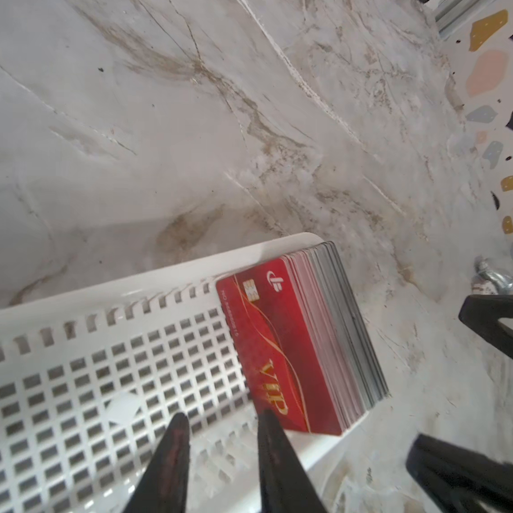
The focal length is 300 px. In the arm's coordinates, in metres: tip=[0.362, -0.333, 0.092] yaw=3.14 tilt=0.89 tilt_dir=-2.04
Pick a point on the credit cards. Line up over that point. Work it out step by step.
Credit cards: pixel (283, 348)
Where the gripper would land: (149, 404)
Error right in the picture ≈ 0.059 m
Error up in the picture ≈ 0.025 m
Picture right, in the arm's axes = (cos(yaw), sin(yaw)) = (cos(3.14), sin(3.14)) = (-1.000, 0.002)
Picture up, in the arm's axes = (-sin(yaw), cos(yaw)) = (-0.002, -1.000)
Move = error right × picture right + error up × picture up = 0.059 × (-1.000, 0.002) + 0.025 × (-0.002, -1.000) = (-0.059, -0.025) m
Goal = tip + move = (0.362, -0.333) + (-0.059, -0.025) = (0.303, -0.358) m
Distance to move = √((-0.059)² + (-0.025)²) = 0.064 m
Lined up to begin with (within 0.02 m)? 0.064 ≥ 0.02, so no
